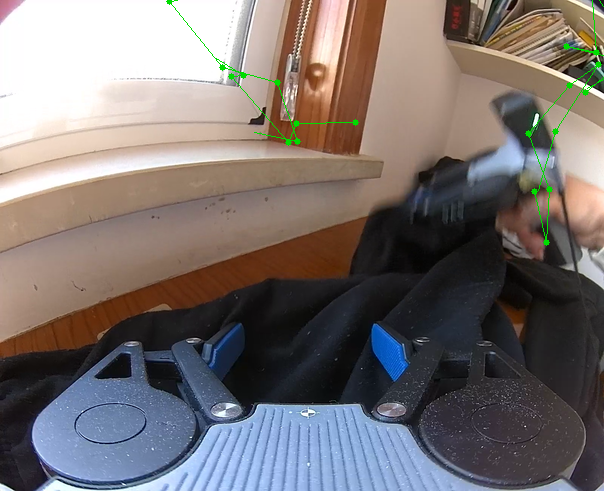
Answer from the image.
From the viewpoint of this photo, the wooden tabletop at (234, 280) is 0.254 m away.
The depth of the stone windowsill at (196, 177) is 0.175 m.
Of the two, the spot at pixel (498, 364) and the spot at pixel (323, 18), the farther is the spot at pixel (323, 18).
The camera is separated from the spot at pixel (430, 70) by 0.482 m.
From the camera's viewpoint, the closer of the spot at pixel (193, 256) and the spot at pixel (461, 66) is the spot at pixel (193, 256).
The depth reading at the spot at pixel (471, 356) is 0.077 m.
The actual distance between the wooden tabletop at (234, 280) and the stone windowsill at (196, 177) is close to 0.109 m.
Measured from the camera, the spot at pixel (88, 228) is 0.154 m away.
